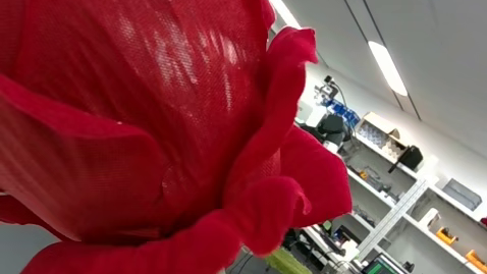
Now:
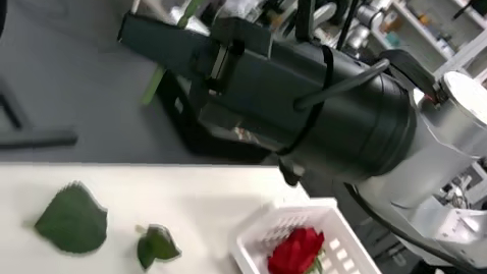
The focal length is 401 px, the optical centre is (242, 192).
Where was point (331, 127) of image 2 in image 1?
moved
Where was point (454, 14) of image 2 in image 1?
[389, 169]
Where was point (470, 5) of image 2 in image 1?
[399, 161]
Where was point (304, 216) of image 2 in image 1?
out of view
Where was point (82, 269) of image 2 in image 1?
out of view
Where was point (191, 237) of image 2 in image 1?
out of view
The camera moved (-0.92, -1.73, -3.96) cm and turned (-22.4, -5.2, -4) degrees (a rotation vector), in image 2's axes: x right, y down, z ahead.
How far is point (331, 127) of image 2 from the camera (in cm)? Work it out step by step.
Same point in image 1: it moved, so can't triangulate
Depth by eye ≈ 26.6 cm
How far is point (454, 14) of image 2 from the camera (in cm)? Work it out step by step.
Same point in image 1: (389, 169)
Lens distortion: small
With the camera's turn undone = (389, 169) rotated by (22.4, 5.2, 4) degrees = (458, 8)
Shift in y = 8 - 14 = -6 px, too small to triangulate
Depth by eye ≈ 522.1 cm
